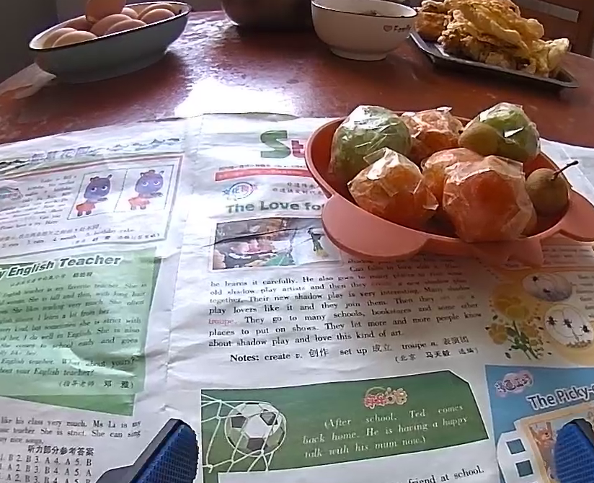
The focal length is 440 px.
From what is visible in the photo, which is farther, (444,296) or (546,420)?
(444,296)

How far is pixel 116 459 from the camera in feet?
0.439

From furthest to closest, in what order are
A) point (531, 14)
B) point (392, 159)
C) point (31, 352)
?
1. point (531, 14)
2. point (392, 159)
3. point (31, 352)

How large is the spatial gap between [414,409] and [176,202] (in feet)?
0.550

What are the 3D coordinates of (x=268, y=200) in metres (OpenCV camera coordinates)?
(-0.016, -0.022, 0.241)

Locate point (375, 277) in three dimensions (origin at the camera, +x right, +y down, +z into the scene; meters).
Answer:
(0.036, 0.016, 0.201)

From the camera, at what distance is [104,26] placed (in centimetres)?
40.8

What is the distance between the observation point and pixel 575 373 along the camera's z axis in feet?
0.524

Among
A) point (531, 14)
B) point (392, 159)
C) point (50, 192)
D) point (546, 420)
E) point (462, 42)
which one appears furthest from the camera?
point (531, 14)

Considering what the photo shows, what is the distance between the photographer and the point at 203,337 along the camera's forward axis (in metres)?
0.174

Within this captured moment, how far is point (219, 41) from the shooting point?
1.641 feet

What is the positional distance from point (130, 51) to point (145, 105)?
3.66 inches

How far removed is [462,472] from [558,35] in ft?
4.335

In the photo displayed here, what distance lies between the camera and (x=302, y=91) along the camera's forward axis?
37.3 centimetres

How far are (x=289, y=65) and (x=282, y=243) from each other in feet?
0.888

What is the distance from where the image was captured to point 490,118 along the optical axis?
244mm

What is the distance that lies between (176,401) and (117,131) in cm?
21.4

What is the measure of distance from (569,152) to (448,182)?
0.724ft

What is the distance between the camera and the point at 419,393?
156 millimetres

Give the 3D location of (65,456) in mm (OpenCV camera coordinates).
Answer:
(-88, 73, 133)

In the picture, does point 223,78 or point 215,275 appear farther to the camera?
point 223,78

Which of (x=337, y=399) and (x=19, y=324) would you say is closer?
(x=337, y=399)

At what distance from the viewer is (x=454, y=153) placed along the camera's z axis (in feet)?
0.711
